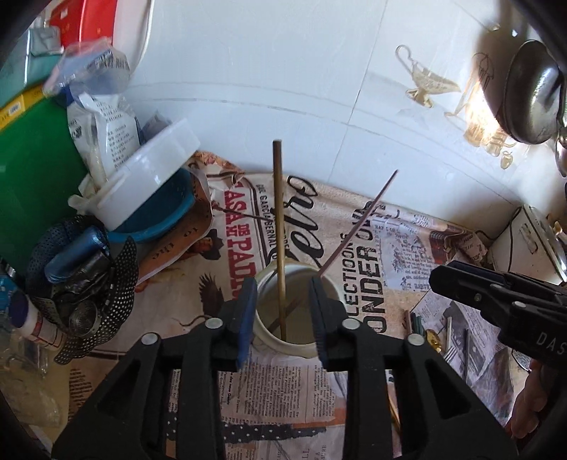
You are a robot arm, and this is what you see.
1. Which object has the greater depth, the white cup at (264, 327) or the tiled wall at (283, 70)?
Looks like the tiled wall.
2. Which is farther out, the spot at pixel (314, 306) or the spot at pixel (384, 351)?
Looks like the spot at pixel (314, 306).
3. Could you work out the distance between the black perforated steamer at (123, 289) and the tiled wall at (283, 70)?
approx 35.0 centimetres
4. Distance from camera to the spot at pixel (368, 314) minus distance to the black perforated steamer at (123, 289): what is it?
By about 8.8 centimetres.
